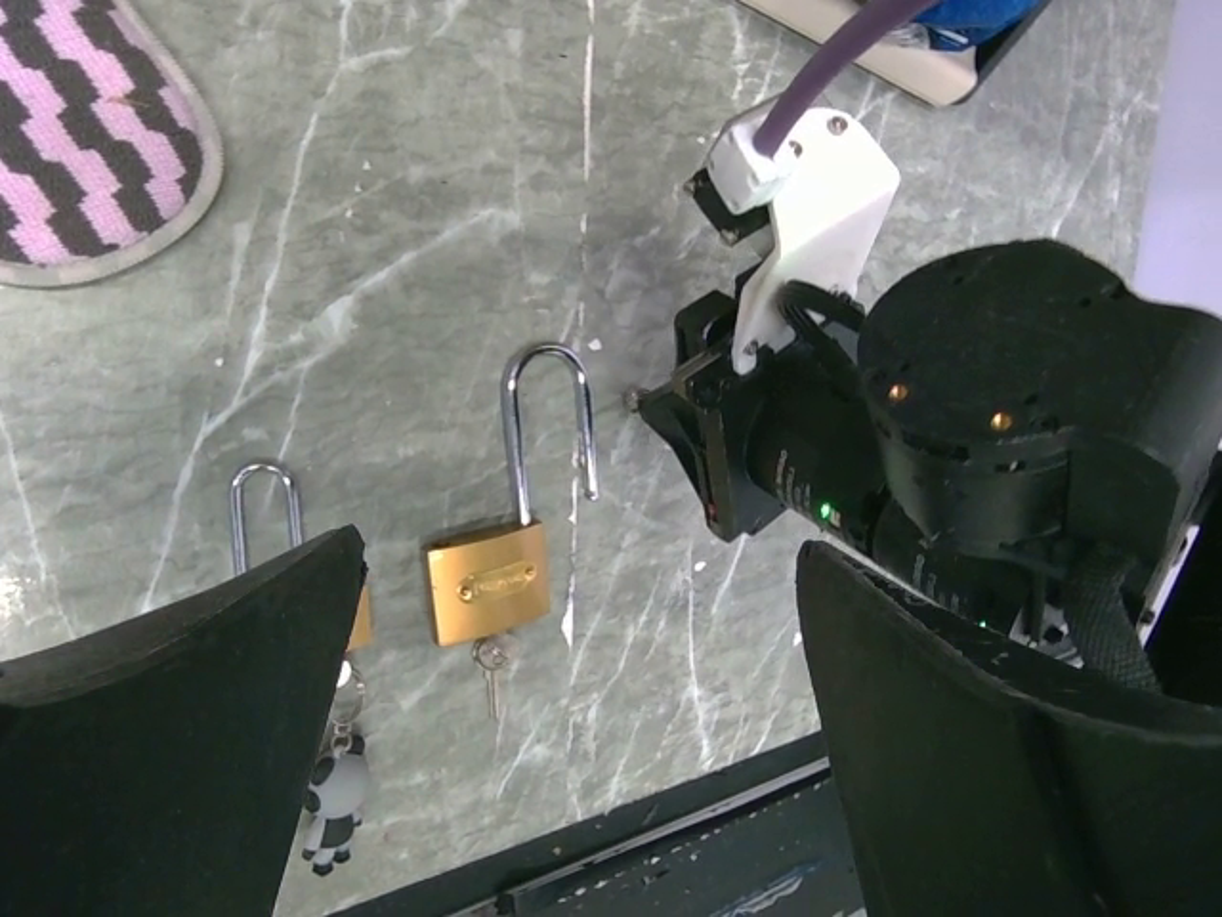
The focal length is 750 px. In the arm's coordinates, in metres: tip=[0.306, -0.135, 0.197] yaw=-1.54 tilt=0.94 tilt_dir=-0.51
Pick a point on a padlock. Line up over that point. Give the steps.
Padlock: at (489, 587)
Where the gripper would land: (329, 460)
Gap right in the image ≈ 0.064 m
Gap up in the image ≈ -0.058 m
Image right, in the arm's axes = (cos(yaw), sin(yaw)) = (cos(-1.54), sin(-1.54)) = (0.031, -1.000)
Image up, in the arm's axes = (-sin(yaw), cos(yaw)) = (1.000, 0.031)
Move = gap right · image right + gap up · image up = 0.064 · (0.031, -1.000) + (-0.058) · (1.000, 0.031) = (-0.056, -0.066) m
Target = tip + move = (0.306, -0.135) + (-0.056, -0.066) = (0.250, -0.201) m
Distance to move = √((-0.056)² + (-0.066)²) = 0.087 m
Lined up before moving (within 0.02 m)? 0.087 ≥ 0.02, so no
